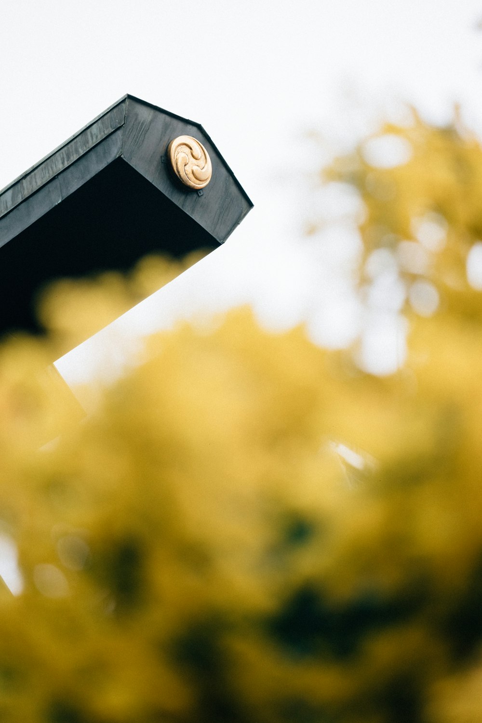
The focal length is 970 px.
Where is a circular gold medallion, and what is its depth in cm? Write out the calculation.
Position in the image: (190, 161)
Endpoints: (177, 137), (204, 186)
Apparent span = √((204 - 177)² + (186 - 137)²) = 56 px
Real span ≈ 19.0 cm
Distance = focal length × real span / apparent span = 970 × 19.0 / 56 = 329.1 cm
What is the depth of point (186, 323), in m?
1.769
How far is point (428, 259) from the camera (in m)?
1.911
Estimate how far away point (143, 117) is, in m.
3.142
